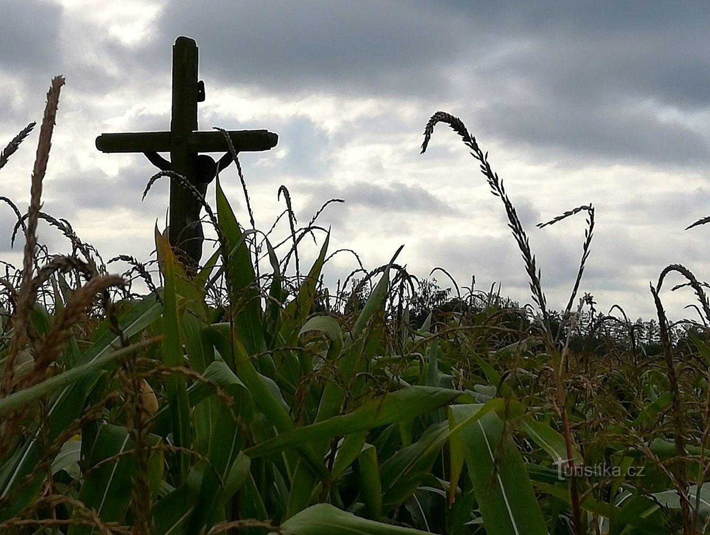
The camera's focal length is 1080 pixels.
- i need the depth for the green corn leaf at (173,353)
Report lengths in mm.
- Roughly 3047 mm.
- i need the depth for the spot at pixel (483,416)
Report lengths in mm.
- Roughly 2949 mm.
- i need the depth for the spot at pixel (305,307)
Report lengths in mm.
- Roughly 3682 mm.
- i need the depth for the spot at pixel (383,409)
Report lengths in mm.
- Roughly 2965 mm.
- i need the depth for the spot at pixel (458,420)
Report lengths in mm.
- Roughly 2939 mm.
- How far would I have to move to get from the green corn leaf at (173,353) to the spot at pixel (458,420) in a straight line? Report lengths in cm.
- roughly 81.9 cm
